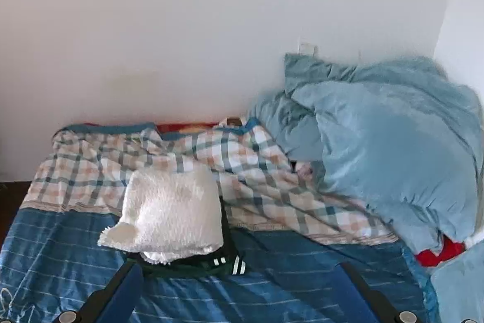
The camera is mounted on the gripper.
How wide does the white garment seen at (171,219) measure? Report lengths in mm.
253
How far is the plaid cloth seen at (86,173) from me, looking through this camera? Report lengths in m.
0.861
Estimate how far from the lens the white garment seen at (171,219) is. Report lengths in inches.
23.5
